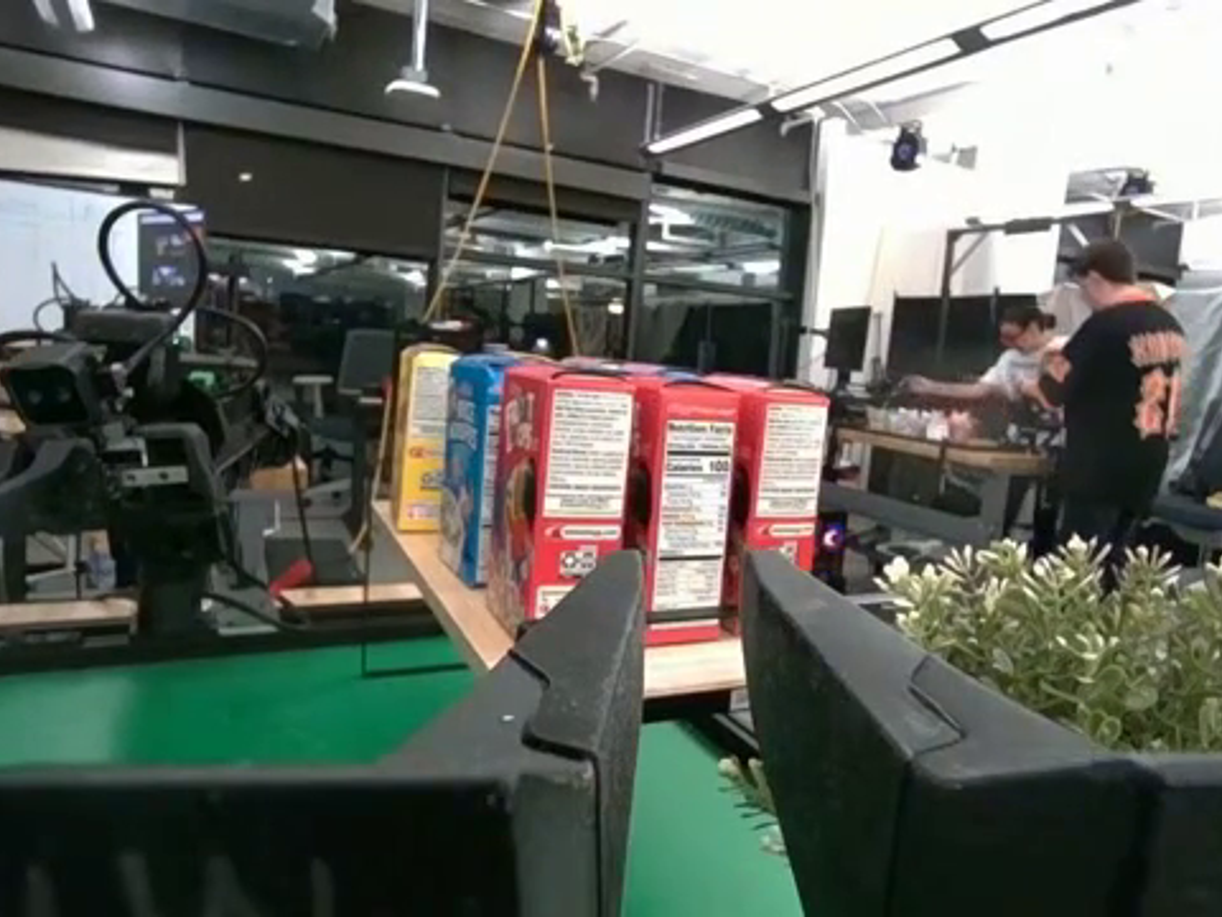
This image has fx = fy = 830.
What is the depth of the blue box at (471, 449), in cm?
46.7
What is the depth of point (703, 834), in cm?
49.0
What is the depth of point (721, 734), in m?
0.614
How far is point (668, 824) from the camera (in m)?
0.497
